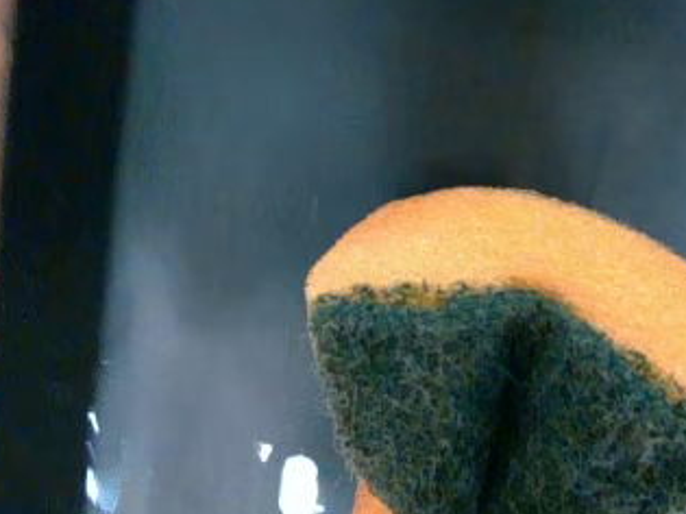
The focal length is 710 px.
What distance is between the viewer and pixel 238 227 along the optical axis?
0.635 feet

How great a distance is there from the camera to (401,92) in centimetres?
18.4

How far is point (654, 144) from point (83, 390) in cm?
16.3

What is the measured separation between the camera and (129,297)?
0.653 feet

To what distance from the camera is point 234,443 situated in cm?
19.9

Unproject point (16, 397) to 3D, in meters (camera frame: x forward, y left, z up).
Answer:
(0.175, 0.074, -0.033)

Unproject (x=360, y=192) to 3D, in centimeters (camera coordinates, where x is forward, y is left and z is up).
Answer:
(18.8, -0.5, 1.7)

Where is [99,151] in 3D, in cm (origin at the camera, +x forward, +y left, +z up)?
(19.0, 5.9, 2.6)

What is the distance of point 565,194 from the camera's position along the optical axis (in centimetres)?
18.0

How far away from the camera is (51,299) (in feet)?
0.596

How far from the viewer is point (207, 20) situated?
0.623 feet

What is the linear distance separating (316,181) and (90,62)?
5.9cm

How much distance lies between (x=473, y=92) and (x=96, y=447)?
0.140 m

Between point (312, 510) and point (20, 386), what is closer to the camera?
point (20, 386)

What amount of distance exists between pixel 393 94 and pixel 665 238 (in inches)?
3.17

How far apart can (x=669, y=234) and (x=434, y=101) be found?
7.1 cm

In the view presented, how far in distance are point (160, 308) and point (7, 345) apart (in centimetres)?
3.9

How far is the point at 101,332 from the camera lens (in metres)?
0.199

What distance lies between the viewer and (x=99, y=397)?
0.202m

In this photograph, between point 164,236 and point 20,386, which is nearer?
point 20,386
